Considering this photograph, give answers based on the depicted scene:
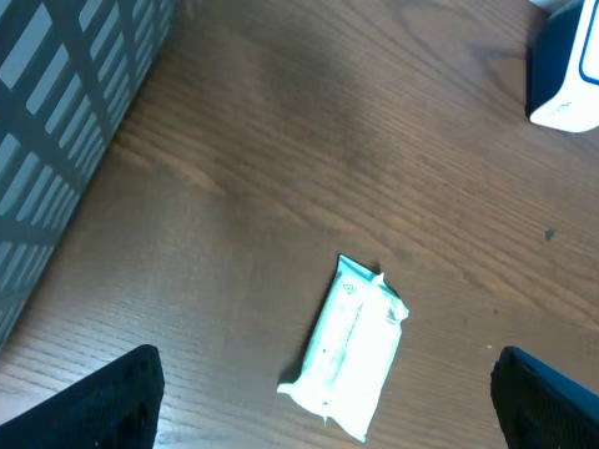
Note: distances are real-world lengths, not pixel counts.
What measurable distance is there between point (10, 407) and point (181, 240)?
0.526ft

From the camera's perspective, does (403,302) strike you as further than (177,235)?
Yes

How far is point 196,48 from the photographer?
0.354 metres

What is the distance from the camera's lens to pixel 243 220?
0.347 metres

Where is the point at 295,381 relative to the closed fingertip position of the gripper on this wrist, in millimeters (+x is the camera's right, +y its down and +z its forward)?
(-8, 98, 246)

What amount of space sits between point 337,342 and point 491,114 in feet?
0.979

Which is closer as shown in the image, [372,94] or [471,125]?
[372,94]

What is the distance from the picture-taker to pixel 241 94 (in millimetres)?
360

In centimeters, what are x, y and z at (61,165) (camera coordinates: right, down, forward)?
(-11.3, -2.8, 20.0)

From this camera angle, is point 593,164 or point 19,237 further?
point 593,164

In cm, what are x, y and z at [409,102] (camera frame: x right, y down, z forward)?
(11.2, -12.3, 40.4)

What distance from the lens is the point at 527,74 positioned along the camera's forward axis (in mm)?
451

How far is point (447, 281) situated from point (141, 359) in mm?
350

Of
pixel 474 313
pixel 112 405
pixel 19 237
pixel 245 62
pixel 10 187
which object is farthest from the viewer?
pixel 474 313

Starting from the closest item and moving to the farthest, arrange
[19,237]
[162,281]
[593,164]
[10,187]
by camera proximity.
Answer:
[10,187] → [19,237] → [162,281] → [593,164]

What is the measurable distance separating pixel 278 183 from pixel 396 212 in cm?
11.6

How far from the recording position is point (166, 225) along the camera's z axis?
0.330 meters

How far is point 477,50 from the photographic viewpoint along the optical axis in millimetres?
436

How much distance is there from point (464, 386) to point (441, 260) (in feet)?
0.405

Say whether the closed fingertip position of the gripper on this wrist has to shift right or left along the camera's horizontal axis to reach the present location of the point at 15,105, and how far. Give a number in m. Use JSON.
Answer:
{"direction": "left", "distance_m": 0.094}

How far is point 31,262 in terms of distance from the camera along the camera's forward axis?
22.8 cm

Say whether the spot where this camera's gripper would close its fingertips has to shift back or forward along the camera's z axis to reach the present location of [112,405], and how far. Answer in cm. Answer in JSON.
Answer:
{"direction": "back", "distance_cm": 1.7}

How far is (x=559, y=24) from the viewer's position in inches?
16.01

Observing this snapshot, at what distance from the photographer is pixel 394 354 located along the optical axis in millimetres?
366

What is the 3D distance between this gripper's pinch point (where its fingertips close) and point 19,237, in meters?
0.162

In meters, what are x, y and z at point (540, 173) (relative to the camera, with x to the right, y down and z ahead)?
(0.272, -0.057, 0.438)

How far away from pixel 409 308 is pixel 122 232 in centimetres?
25.7
